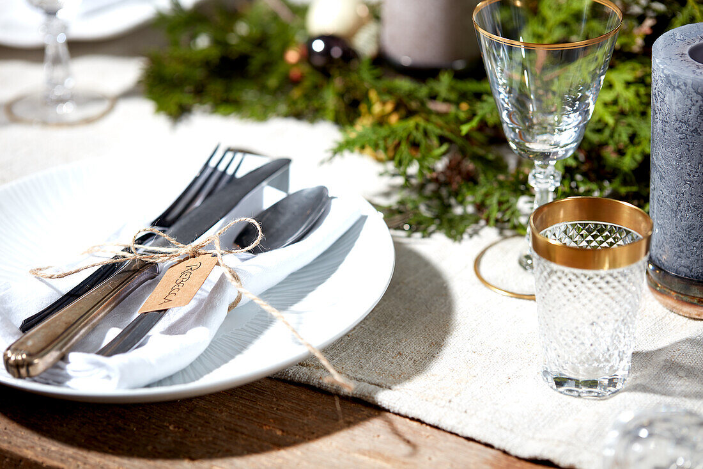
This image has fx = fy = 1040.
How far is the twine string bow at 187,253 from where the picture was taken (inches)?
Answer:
~23.2 inches
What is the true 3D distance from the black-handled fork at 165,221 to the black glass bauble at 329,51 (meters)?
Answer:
~0.280 meters
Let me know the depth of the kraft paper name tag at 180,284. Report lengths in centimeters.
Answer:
~56.2 centimeters
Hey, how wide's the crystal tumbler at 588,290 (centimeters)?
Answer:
~5.4 centimeters
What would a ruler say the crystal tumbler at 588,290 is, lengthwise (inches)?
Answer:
~4.0 inches
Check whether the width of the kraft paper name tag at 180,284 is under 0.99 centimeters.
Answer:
no
